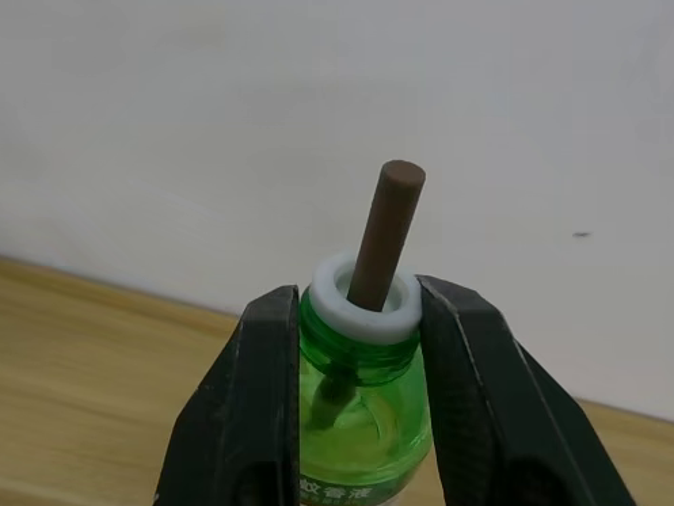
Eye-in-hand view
quick q: the spot at (323, 498) under 23 cm from the cam? Answer: Yes.
Work out how far the spot at (323, 498) is from the spot at (380, 350). Report lengths in centimeters. No need to be exact. Tell me briefly. Answer: Estimated: 3 cm.
In this photo, does the spot at (583, 417) lie less than 5 cm from the point the shot was taken from? Answer: No.
How far apart are the spot at (472, 308) and the spot at (379, 221) in real space, point to point, in centimeters? No need to be exact. Tell me briefly. Answer: Around 2 cm.
How far from the camera would you say the spot at (370, 341) is, in centimeters? No need to be exact. Tell me briefly. Answer: 9 cm.
